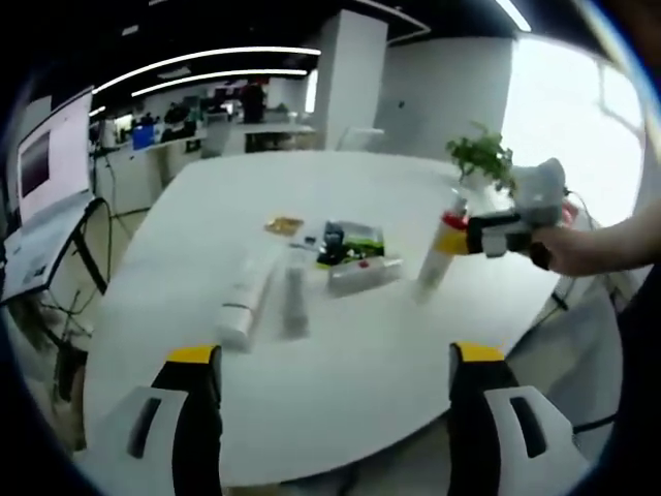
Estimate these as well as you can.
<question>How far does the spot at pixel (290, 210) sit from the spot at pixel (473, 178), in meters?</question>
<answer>0.907 meters.</answer>
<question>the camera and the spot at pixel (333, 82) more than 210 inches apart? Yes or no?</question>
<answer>No.</answer>
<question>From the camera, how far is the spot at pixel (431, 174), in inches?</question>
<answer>39.9 inches.</answer>
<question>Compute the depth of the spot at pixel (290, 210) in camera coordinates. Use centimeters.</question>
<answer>50.8 centimeters.</answer>
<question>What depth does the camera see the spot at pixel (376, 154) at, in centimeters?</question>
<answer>121.5 centimeters.</answer>
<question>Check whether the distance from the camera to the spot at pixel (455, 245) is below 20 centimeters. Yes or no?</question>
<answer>No.</answer>
